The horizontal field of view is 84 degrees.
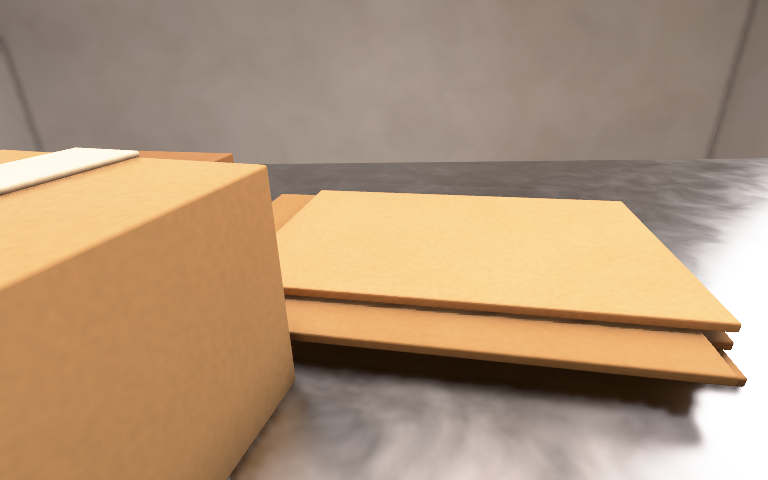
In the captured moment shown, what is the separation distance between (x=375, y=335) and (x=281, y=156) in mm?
2557

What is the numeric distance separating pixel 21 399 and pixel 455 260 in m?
0.297

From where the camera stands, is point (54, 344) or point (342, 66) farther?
point (342, 66)

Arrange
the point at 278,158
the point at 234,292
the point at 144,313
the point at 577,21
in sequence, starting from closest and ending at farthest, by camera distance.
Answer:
the point at 144,313 < the point at 234,292 < the point at 577,21 < the point at 278,158

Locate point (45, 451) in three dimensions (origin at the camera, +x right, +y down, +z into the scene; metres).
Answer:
(-0.102, 0.064, 0.128)

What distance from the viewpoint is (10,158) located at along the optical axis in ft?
0.840

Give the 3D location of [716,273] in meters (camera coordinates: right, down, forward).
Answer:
(0.324, 0.033, 0.413)

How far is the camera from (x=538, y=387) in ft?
0.916

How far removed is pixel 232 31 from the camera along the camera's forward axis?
240.8 cm

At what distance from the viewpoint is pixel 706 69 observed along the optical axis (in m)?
2.391

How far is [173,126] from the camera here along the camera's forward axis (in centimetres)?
264.0

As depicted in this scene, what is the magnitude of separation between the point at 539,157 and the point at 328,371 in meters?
2.608

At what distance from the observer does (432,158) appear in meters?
2.657

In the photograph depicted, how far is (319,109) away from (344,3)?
23.12 inches

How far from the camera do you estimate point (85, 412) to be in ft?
0.459

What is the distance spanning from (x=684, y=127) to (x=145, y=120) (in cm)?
326.9

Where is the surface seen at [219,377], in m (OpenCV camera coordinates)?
(-0.080, 0.067, 0.207)

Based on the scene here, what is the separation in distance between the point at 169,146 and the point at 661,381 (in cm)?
294.5

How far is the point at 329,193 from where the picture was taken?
21.62 inches

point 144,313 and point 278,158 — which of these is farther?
point 278,158

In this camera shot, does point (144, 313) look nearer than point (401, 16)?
Yes

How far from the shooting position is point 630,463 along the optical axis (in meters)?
0.227

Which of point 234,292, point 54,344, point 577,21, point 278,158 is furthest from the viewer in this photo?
point 278,158
